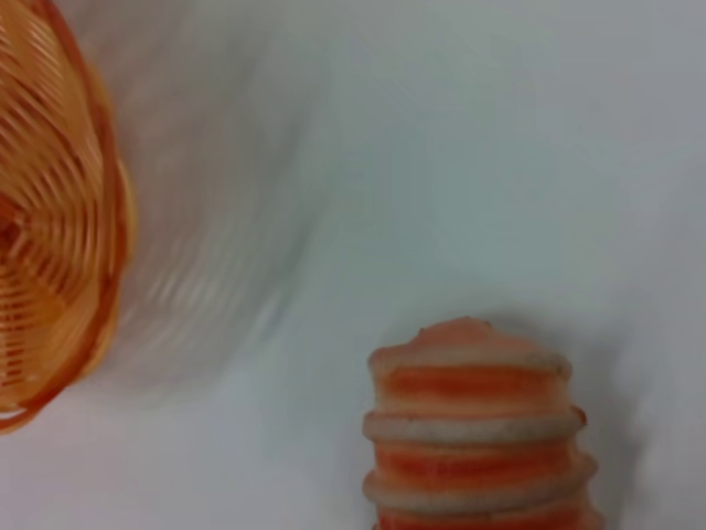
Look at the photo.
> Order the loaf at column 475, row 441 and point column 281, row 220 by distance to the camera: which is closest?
the loaf at column 475, row 441
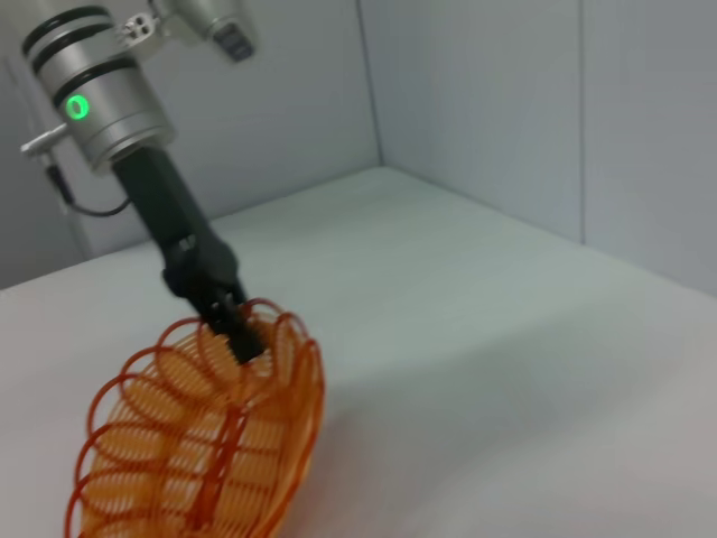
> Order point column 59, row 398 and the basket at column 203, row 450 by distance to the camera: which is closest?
the basket at column 203, row 450
